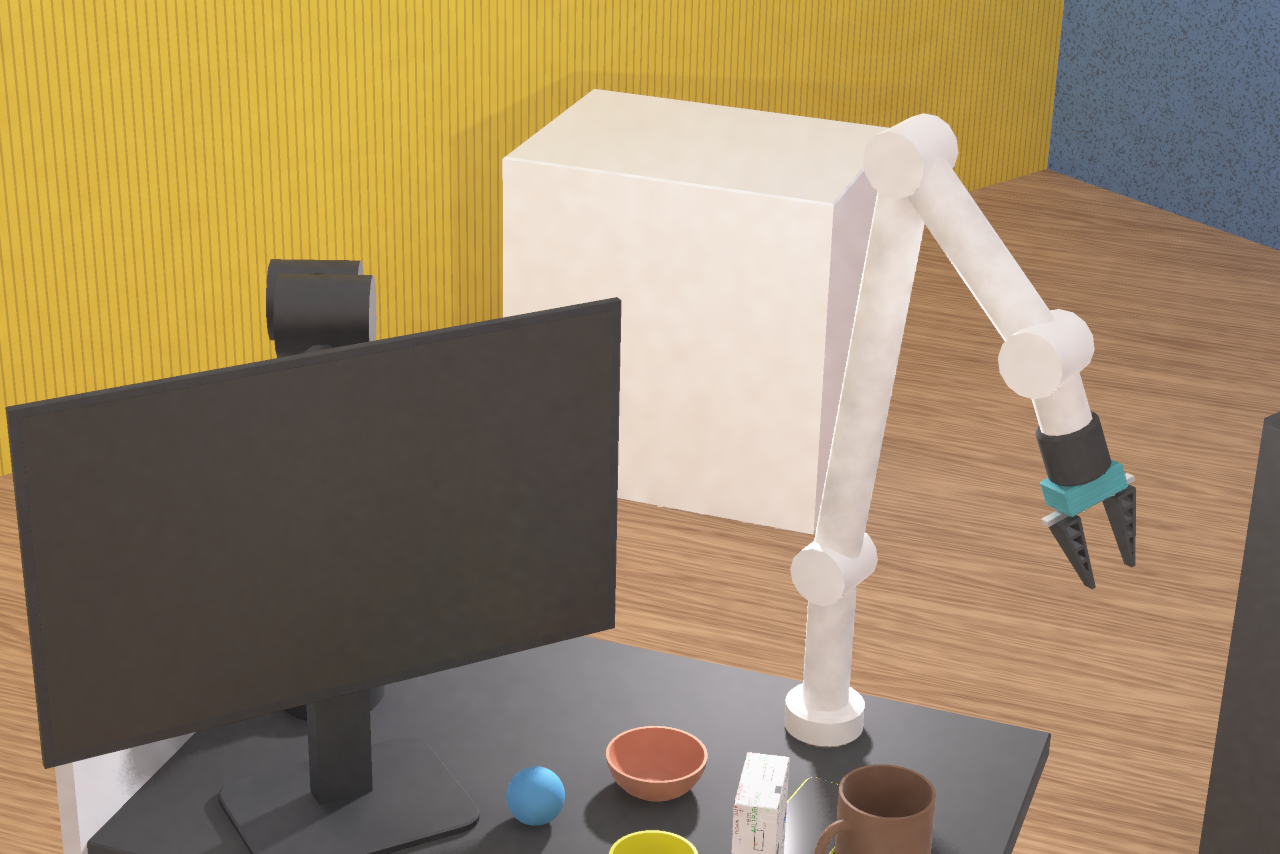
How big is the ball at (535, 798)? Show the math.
Real span ≈ 5.6 cm
Endpoints: (535, 766), (535, 825)
Span in pixels = 825 − 766 = 59 px
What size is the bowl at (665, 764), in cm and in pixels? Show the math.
Real span ≈ 9.7 cm
Endpoints: (607, 764), (705, 764)
Span in pixels = 705 − 607 = 98 px
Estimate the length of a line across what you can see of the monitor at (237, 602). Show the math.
Real span ≈ 57.6 cm
Endpoints: (28, 624), (615, 563)
Span in pixels = √((615 − 28)² + (624 − 563)²) = 590 px
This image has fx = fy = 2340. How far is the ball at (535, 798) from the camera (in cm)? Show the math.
Distance from the camera = focal length × real span / span in pixels = 2340 × 5.6 / 59 = 222.1 cm
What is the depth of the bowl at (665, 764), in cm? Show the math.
Distance from the camera = focal length × real span / span in pixels = 2340 × 9.7 / 98 = 231.6 cm
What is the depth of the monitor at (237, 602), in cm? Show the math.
Distance from the camera = focal length × real span / span in pixels = 2340 × 57.6 / 590 = 228.4 cm
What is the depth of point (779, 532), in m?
4.456
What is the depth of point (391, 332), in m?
5.108
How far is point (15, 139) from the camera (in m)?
4.365
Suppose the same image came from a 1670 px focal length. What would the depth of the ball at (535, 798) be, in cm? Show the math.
Distance from the camera = focal length × real span / span in pixels = 1670 × 5.6 / 59 = 158.5 cm
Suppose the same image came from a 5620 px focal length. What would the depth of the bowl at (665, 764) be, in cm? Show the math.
Distance from the camera = focal length × real span / span in pixels = 5620 × 9.7 / 98 = 556.3 cm
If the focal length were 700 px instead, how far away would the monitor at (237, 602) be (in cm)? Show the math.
Distance from the camera = focal length × real span / span in pixels = 700 × 57.6 / 590 = 68.3 cm
